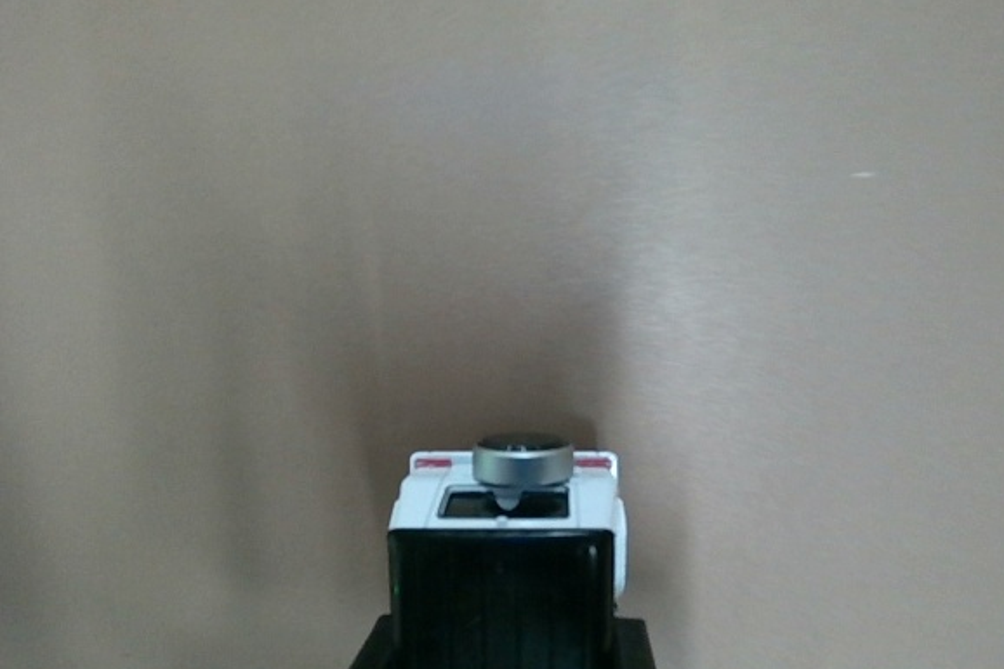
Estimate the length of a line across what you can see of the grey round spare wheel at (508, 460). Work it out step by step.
Real size ≈ 2.1 cm
Opposite edges: (473, 460), (572, 460)
Size in the image = 572 - 473 = 99 px
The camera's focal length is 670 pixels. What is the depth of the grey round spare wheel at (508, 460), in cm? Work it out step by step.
Depth = focal length × real size / size in the image = 670 × 2.1 / 99 = 14.2 cm
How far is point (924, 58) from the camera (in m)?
0.17
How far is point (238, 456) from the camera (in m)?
0.18
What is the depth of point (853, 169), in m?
0.17
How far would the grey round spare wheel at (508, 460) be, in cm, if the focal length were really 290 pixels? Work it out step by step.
Depth = focal length × real size / size in the image = 290 × 2.1 / 99 = 6.2 cm
